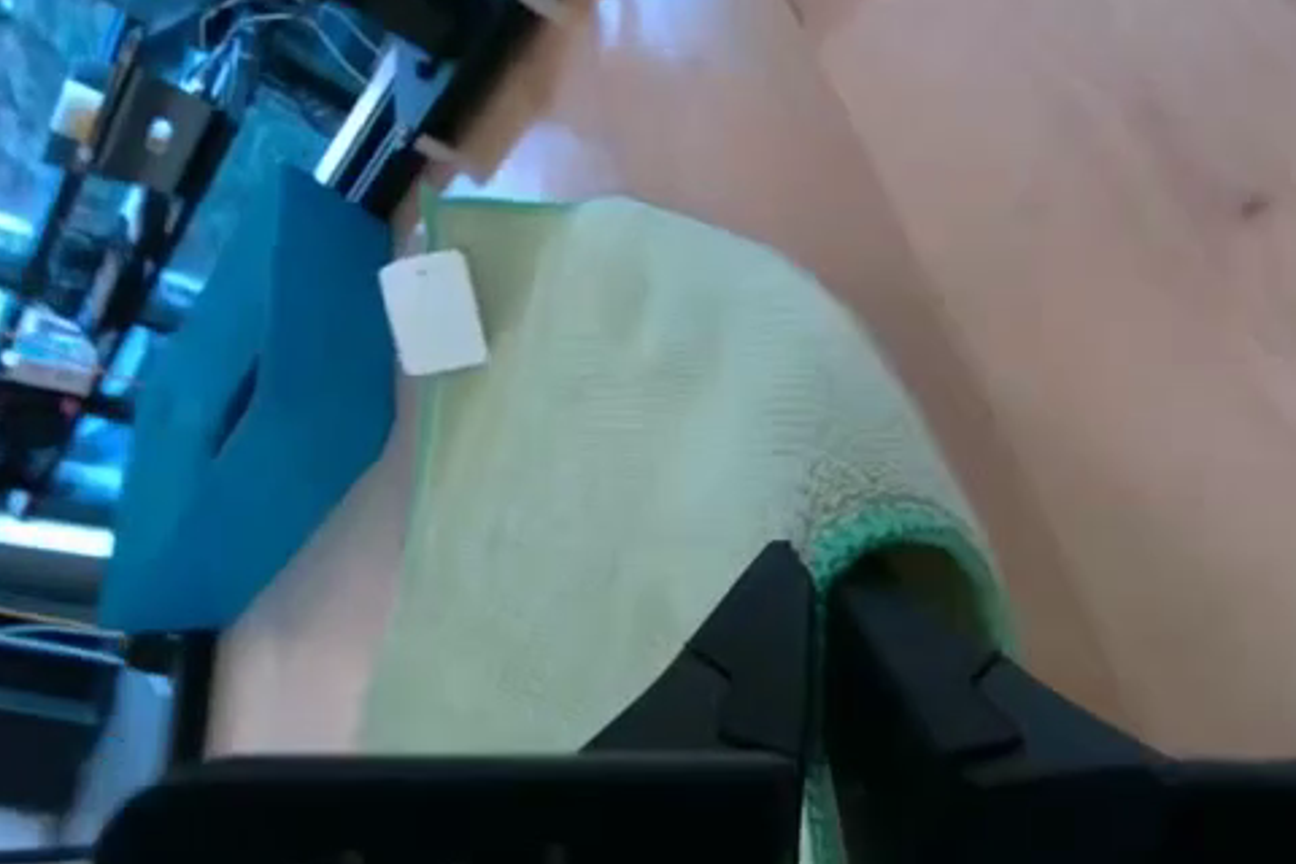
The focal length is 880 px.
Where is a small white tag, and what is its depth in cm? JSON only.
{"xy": [425, 292], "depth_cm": 37.3}
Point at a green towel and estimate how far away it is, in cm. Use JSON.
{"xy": [684, 425], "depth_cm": 26.8}
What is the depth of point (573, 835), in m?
0.036
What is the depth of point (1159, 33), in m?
0.194
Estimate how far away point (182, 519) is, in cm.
44.4
